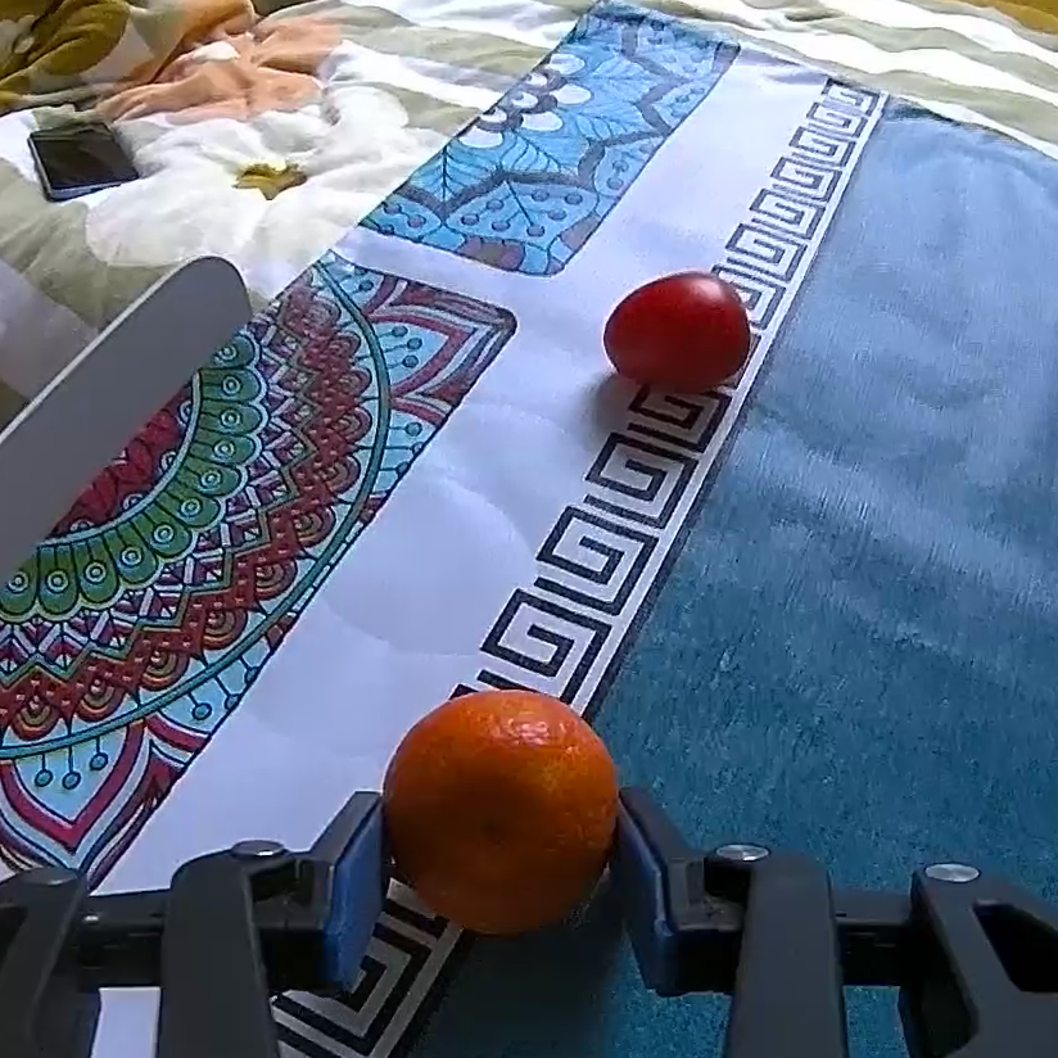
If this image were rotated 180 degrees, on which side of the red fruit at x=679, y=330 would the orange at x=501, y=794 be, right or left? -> right
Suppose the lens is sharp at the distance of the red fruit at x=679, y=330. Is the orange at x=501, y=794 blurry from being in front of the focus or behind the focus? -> in front of the focus
